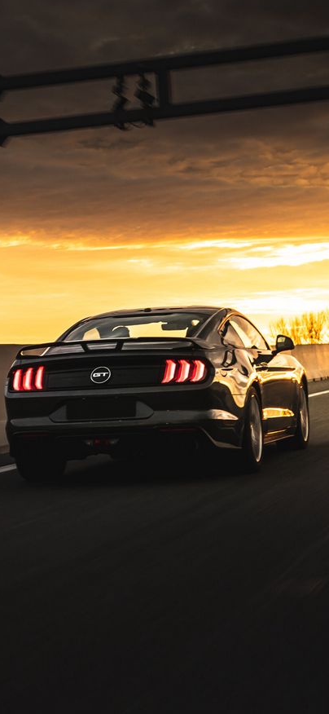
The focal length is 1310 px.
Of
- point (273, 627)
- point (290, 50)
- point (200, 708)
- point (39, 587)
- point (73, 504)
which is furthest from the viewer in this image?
point (290, 50)

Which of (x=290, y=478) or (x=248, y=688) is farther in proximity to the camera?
(x=290, y=478)

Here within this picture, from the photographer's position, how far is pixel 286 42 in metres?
19.8

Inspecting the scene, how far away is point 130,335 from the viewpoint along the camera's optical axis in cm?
1126

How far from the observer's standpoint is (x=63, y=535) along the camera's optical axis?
7.97m

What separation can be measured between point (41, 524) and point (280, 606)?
9.89ft

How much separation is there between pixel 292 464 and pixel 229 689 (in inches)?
297

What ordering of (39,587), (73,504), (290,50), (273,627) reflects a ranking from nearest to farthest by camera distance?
(273,627)
(39,587)
(73,504)
(290,50)

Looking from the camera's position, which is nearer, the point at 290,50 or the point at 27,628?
the point at 27,628

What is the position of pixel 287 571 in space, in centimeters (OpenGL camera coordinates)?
(62, -107, -656)

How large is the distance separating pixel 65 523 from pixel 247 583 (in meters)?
2.42

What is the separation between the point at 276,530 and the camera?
791 centimetres

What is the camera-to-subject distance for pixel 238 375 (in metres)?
10.9

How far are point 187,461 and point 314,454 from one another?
125 centimetres

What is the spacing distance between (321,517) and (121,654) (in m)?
3.64

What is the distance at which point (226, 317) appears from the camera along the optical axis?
1162cm

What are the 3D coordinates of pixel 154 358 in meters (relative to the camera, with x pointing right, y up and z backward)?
(-0.08, -0.01, -10.24)

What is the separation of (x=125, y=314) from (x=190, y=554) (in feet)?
15.5

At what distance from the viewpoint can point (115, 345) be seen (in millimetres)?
10544

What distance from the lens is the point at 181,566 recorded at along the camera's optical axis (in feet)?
22.2

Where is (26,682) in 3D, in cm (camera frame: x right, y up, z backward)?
(-48, -113, -456)

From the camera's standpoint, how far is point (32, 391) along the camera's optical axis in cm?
1046

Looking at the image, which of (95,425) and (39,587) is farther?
(95,425)
